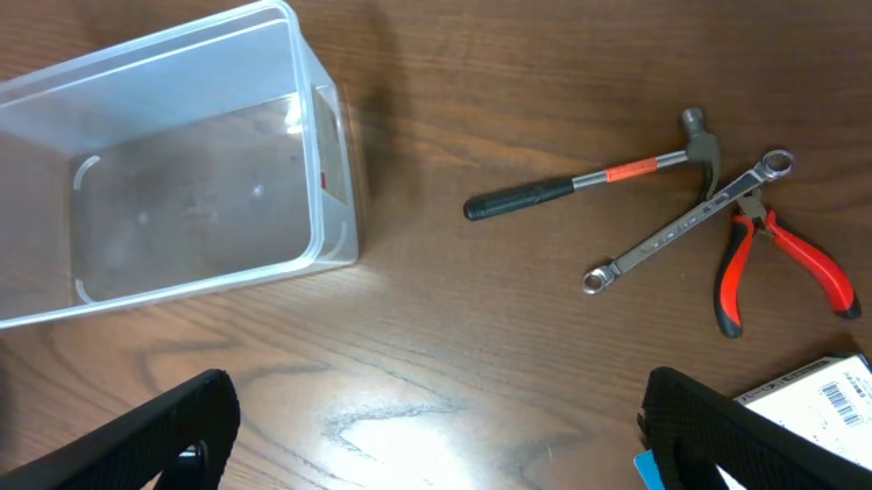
Input: Is the x-value of the hammer seen at [504, 202] larger than that of the pliers seen at [755, 219] in the image? Return JSON.
Output: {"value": "no"}
Input: Would pushing the hammer seen at [504, 202] toward the pliers seen at [755, 219] send it rightward in this image? Return JSON.
Output: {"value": "yes"}
Input: Does dragging the container seen at [177, 196] leftward take it away from the middle of the image? Return JSON.
Output: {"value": "yes"}
